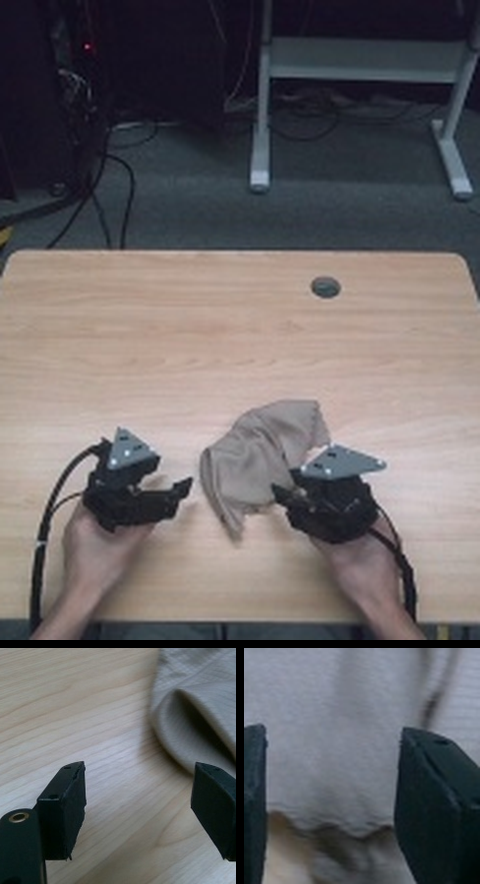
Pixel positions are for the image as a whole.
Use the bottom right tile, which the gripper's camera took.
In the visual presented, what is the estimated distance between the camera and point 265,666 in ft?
0.394

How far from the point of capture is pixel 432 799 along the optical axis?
79 mm

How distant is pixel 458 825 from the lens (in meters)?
0.071

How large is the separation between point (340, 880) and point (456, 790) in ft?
0.203

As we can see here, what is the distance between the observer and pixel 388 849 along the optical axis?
0.423 ft

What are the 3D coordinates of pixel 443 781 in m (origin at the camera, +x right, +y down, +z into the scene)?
(0.012, 0.002, 0.078)

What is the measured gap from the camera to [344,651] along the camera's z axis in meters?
0.120

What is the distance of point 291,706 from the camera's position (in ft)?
0.387

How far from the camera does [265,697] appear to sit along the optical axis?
11.9 cm

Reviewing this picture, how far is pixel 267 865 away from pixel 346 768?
3.6cm

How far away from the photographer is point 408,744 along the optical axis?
8.9cm

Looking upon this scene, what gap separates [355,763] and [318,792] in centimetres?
1.1

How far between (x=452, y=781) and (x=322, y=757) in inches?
1.77

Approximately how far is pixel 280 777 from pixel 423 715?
0.040 metres

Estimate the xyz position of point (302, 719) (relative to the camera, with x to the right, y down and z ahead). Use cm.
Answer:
(-1.5, -1.1, 11.7)

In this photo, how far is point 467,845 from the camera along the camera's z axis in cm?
7.1

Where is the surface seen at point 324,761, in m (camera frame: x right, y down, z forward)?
(-0.009, -0.001, 0.114)
